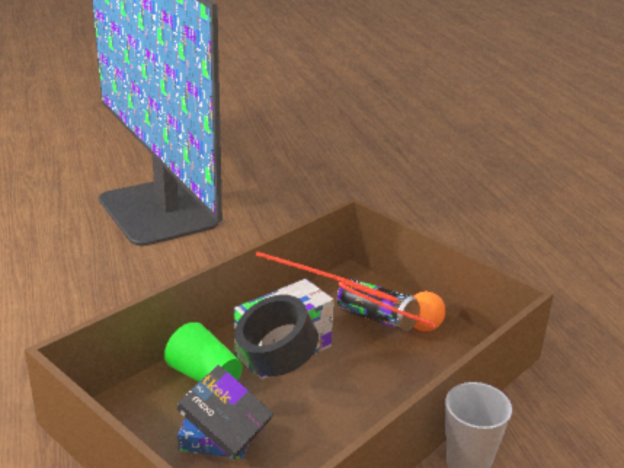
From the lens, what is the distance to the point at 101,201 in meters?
1.579

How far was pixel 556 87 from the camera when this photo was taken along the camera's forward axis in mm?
2296

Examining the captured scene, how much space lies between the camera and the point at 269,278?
128.9 centimetres

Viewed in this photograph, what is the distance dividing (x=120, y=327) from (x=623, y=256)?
3.063 feet

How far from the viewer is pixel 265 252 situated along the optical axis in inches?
49.46

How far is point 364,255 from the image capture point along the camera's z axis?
4.607 ft

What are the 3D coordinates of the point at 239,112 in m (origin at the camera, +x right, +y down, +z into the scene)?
(-0.182, -0.307, 2.022)

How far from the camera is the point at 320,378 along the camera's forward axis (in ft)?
3.788

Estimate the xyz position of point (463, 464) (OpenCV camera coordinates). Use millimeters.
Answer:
(188, 287, 985)

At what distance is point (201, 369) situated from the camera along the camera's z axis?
1.096 metres

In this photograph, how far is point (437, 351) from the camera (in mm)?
1214

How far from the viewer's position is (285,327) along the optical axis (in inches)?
44.62

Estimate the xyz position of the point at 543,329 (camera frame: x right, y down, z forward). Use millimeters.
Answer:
(347, 143, 1173)
